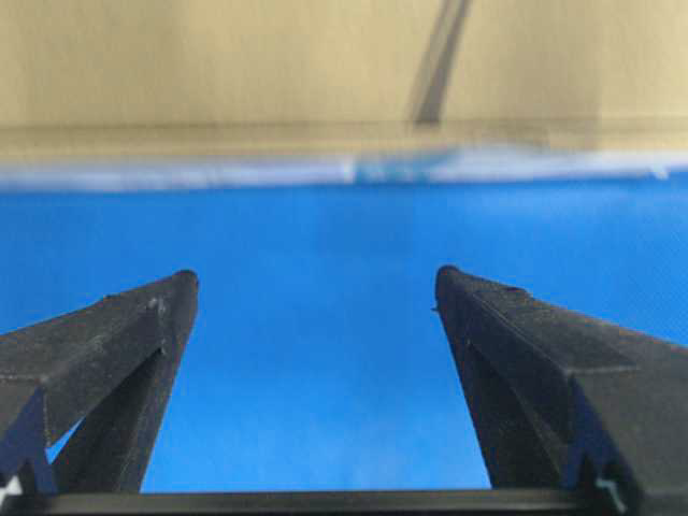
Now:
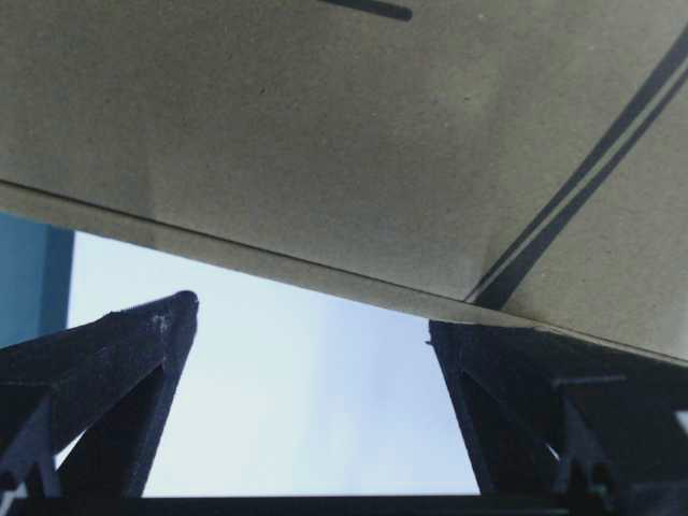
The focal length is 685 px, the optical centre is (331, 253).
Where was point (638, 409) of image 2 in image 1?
on the gripper
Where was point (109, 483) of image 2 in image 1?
on the gripper
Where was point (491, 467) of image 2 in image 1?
on the gripper
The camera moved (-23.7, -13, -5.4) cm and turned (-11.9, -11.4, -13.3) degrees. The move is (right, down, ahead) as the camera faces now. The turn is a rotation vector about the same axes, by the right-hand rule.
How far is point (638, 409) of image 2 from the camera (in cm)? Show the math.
In image 1: it moves with the camera, so can't triangulate
Depth by eye: about 8.4 cm
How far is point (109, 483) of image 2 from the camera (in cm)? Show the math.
In image 1: it moves with the camera, so can't triangulate
Depth by eye: about 11.4 cm
